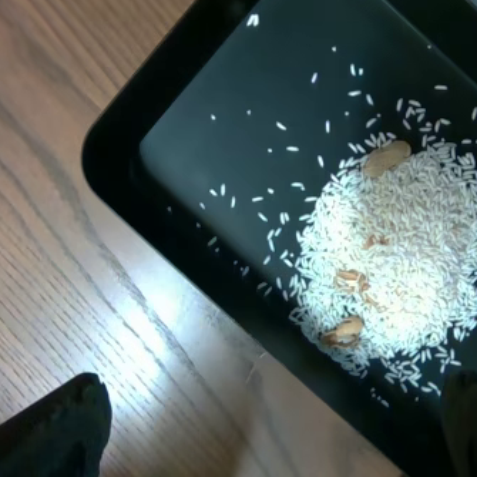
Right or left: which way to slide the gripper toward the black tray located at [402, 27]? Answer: right
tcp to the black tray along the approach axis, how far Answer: 20.2 cm
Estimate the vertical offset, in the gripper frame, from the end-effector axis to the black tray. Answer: up: 6.2 cm
